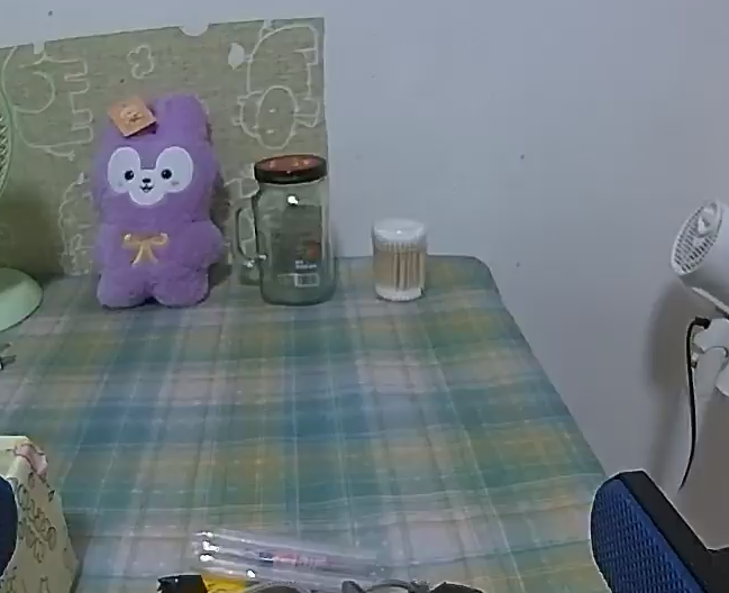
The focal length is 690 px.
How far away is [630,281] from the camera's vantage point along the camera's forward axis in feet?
2.839

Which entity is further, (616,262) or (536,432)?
(616,262)

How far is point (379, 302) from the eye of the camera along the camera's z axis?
70.7 centimetres

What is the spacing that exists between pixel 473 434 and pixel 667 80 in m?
0.540

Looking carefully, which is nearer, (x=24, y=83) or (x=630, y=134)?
(x=24, y=83)

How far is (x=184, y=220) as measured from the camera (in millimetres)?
683

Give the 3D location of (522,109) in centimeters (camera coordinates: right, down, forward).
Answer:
(18.5, -21.3, 76.5)

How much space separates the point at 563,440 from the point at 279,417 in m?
0.212

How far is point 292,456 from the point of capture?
18.59 inches

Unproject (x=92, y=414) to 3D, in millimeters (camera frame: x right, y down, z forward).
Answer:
(-214, 95, 514)

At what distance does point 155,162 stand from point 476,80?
0.363 meters

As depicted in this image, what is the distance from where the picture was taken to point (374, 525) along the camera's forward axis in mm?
407

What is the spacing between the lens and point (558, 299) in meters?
0.865

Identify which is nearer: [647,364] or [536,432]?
[536,432]

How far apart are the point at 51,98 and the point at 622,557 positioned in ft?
2.511

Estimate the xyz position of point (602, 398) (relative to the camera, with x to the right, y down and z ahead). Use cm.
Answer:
(33.7, 14.3, 93.3)

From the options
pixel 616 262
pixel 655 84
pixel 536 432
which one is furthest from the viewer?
pixel 616 262

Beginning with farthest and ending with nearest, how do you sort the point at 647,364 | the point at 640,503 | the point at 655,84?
the point at 647,364 > the point at 655,84 > the point at 640,503

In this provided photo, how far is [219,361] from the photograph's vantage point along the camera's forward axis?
23.60 inches

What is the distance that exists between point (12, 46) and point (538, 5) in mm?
596

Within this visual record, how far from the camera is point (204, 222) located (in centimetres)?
70.2

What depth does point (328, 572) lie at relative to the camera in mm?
337

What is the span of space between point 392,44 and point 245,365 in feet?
1.259
